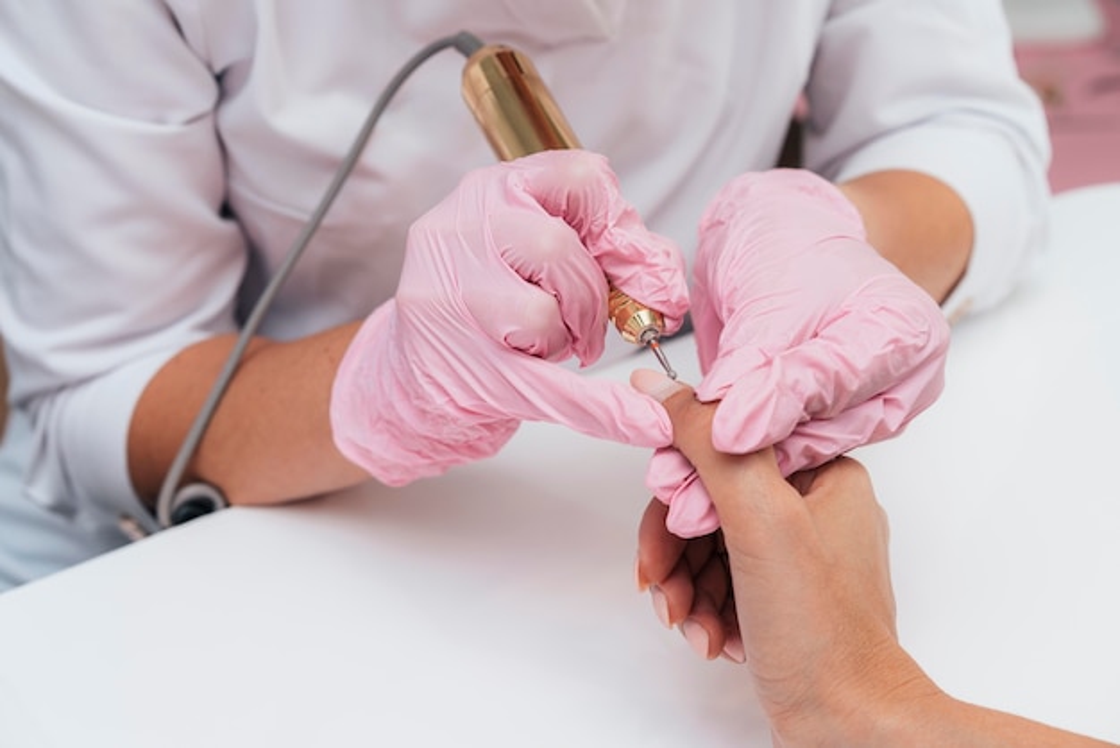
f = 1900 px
Query: If I'm looking through this camera, how far away is the gold drill handle at pixel (535, 131)? No need to be exact.
Result: Approx. 78 centimetres.
Query: Report the longest visible dimension of the gold drill handle at pixel (535, 131). No need to be exact.
Result: Approx. 14 centimetres.
Query: Am I right that the gold drill handle at pixel (535, 131) is wider than 7 centimetres? (yes/no)
Result: No.
